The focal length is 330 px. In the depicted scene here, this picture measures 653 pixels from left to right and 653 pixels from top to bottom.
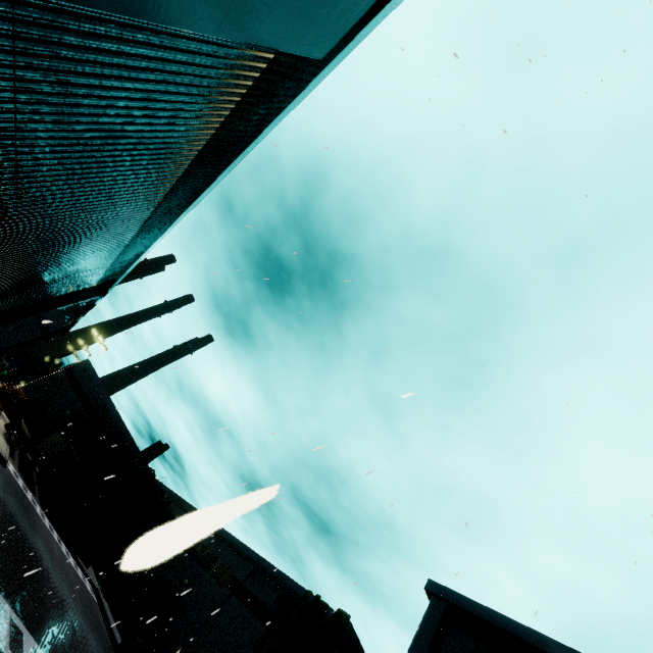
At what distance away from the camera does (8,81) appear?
4.82 ft

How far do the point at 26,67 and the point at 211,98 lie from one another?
3.26 ft

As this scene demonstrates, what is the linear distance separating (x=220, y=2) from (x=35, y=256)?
397 centimetres

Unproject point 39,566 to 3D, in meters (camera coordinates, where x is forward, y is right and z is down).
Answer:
(17.94, -15.78, 13.20)

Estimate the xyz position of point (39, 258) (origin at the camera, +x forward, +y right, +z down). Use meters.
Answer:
(3.92, -3.45, -0.82)

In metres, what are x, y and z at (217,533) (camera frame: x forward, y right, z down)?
(35.34, -11.76, 22.37)

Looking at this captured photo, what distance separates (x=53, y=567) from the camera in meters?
20.9

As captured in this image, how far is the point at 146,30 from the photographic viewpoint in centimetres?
149

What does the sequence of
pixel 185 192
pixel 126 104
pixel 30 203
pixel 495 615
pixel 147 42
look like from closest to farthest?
pixel 147 42, pixel 126 104, pixel 30 203, pixel 185 192, pixel 495 615

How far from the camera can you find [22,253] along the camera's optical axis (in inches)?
140

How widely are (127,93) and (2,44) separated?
0.58m

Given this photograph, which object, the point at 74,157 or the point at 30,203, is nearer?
the point at 74,157

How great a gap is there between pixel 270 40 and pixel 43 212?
2570 millimetres

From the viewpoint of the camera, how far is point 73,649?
1541 cm

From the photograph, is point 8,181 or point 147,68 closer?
point 147,68

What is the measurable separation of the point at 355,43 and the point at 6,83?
5.43 ft

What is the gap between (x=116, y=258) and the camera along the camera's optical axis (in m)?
5.29

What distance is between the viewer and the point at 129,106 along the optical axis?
1.94 m

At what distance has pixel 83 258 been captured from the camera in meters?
4.63

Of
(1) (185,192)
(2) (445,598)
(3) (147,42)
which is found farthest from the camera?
(2) (445,598)

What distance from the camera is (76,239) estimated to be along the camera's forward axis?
376 cm

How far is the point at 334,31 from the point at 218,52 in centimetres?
65
